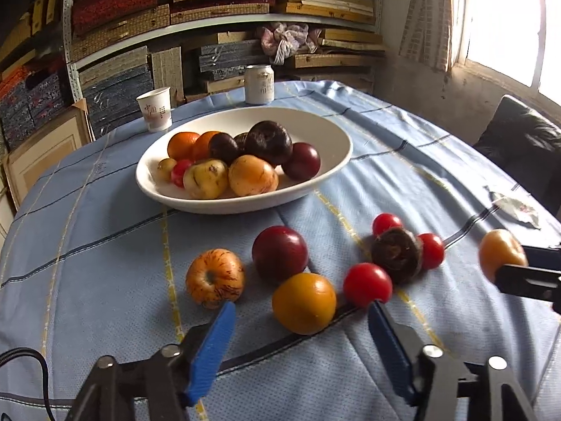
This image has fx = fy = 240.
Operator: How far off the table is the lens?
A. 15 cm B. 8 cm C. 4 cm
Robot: A
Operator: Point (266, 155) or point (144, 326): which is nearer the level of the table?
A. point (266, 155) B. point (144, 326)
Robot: B
